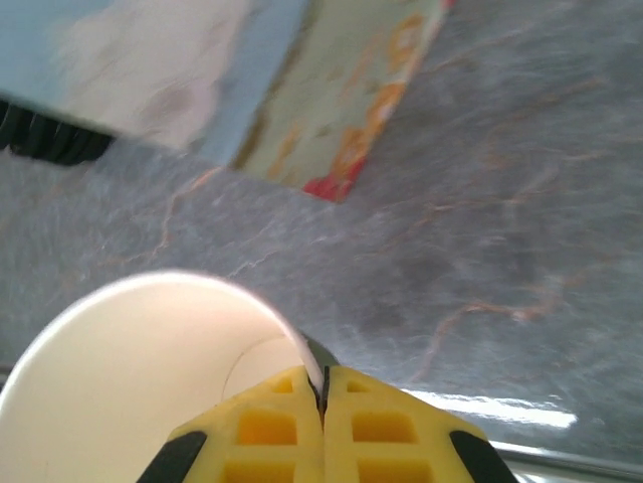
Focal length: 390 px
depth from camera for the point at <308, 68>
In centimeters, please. The point at <308, 68> sits about 17.3 cm away.
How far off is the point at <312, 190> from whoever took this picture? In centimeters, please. The depth is 23.4 cm.
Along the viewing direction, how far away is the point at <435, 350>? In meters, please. Approximately 0.247 m.
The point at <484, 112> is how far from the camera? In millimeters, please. Depth: 238 mm.
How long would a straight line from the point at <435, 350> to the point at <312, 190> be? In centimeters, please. Somewhere around 12.6 cm.
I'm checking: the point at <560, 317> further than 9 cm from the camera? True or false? true
